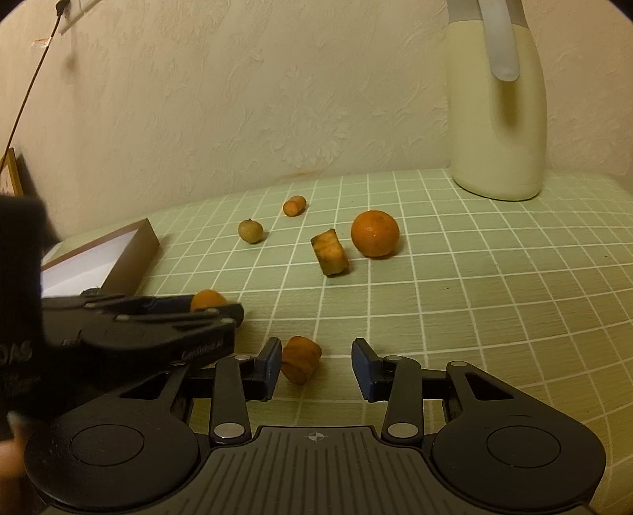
[request] If the cream jug located at [496, 118] gets towed away from the middle of the image, which side goes first, right or left?
[reply] right
[request] After turning the printed photo 180 degrees, which side of the cream jug located at [496, 118] is the brownish chunk located at [330, 251] on, left or right?
[reply] right
